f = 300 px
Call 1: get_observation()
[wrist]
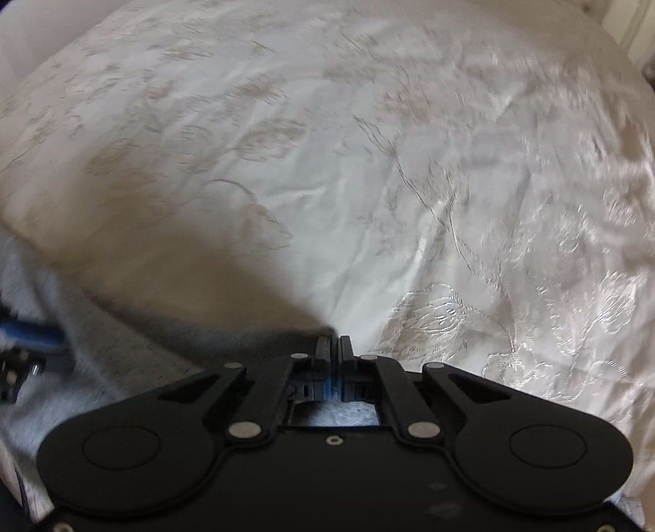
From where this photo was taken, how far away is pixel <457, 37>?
roughly 0.303 m
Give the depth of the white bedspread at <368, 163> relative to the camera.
roughly 0.198 m
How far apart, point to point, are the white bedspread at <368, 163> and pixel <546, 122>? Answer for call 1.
roughly 0.226 m
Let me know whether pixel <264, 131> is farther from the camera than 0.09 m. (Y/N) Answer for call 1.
Y
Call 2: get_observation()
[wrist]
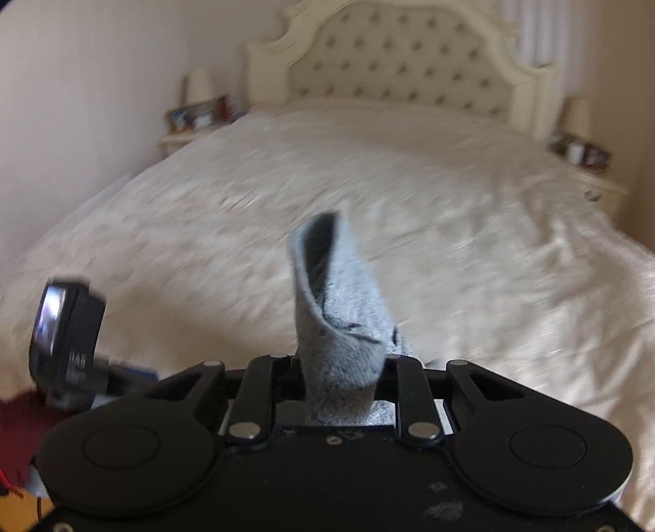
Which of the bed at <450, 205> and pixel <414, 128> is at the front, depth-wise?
the bed at <450, 205>
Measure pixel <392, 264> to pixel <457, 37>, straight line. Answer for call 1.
roughly 0.390 m
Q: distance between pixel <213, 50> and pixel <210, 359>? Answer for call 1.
roughly 0.356 m
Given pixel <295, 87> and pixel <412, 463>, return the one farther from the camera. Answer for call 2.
pixel <295, 87>
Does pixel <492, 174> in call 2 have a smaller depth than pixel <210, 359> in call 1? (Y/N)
N
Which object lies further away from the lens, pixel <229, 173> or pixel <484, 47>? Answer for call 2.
pixel <484, 47>
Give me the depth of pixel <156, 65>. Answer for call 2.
roughly 1.447 m
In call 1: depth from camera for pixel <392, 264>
roughly 0.172 m
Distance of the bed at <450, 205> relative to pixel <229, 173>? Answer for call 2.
roughly 0.699 m
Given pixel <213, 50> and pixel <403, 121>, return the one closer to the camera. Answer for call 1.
pixel <403, 121>
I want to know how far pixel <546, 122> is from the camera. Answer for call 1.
roughly 0.234 m
